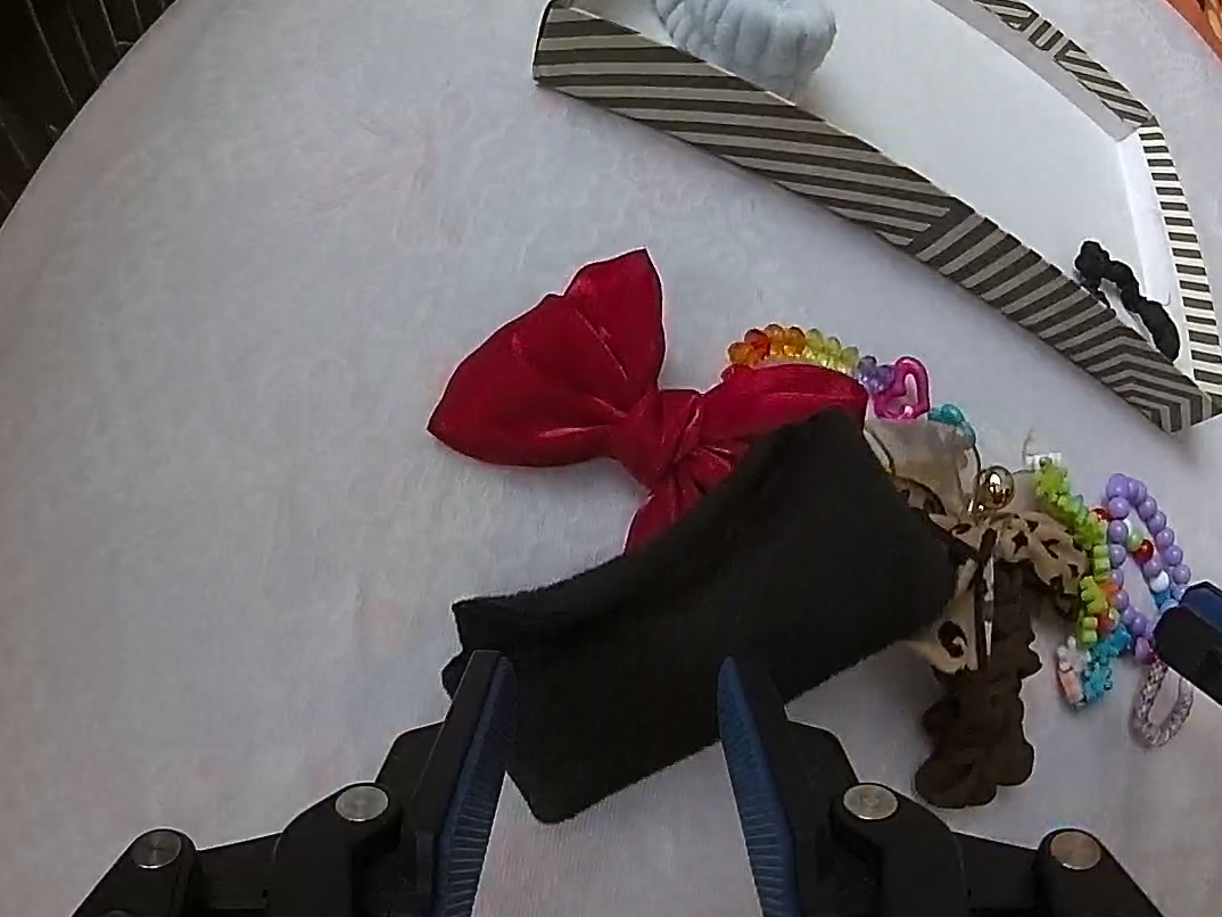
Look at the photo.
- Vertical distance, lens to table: 17.0 centimetres
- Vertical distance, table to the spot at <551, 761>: 1.9 centimetres
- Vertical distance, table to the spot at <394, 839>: 8.5 centimetres
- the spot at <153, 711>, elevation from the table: 0.0 centimetres
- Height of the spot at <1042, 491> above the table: 2.0 centimetres
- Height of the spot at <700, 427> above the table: 2.0 centimetres
